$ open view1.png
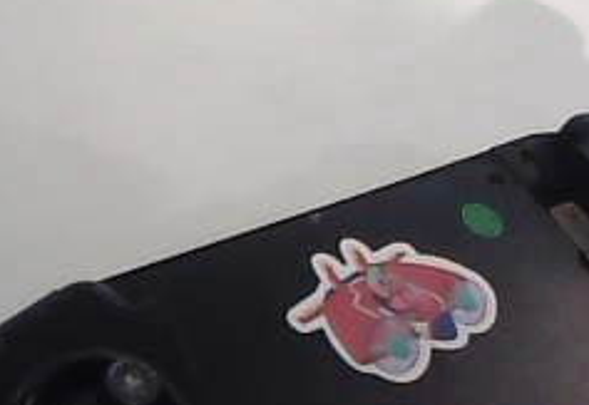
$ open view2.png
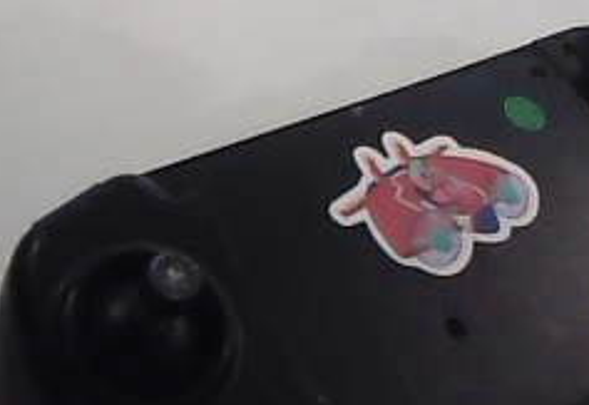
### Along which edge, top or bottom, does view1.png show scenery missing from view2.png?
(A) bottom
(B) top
(B) top

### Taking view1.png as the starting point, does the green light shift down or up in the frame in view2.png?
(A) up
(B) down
(A) up

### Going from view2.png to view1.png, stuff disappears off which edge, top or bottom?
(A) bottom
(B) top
(A) bottom

